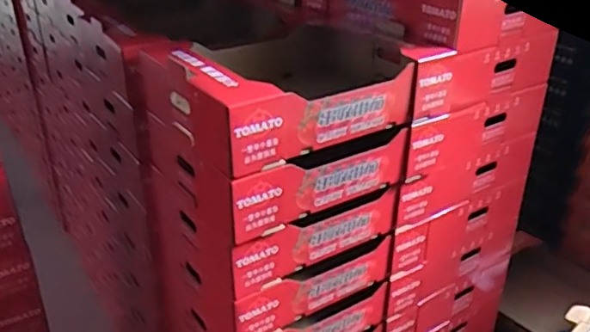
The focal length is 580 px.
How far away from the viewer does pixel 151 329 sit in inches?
51.60

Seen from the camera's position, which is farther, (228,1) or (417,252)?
(228,1)

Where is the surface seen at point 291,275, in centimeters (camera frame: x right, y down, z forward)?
(-0.6, 17.0, 89.6)

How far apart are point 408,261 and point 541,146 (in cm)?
77.8

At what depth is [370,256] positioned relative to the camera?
0.99 meters

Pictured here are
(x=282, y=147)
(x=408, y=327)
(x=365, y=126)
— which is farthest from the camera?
(x=408, y=327)

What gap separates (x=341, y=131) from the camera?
0.82 m

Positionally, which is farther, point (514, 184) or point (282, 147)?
point (514, 184)

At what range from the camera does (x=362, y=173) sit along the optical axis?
34.89 inches

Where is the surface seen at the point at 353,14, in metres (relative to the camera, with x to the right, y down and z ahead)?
(0.107, -0.281, 1.073)

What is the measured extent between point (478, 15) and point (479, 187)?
352 mm

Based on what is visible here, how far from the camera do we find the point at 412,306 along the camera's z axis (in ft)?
3.70

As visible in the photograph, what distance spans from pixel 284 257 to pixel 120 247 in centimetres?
61.5

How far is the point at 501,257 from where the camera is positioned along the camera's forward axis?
4.180 feet

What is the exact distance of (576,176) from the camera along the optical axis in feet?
5.22

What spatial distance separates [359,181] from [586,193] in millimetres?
987

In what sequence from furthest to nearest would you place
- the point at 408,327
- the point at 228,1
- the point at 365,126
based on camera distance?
the point at 228,1
the point at 408,327
the point at 365,126

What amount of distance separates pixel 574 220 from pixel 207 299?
1.14 m

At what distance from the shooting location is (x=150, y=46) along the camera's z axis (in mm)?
958

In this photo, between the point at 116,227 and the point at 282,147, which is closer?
the point at 282,147

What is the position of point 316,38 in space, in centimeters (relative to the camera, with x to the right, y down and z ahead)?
(4.1, -23.7, 107.5)

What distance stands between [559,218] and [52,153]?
1.75 metres

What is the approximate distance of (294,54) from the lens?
1.07 m
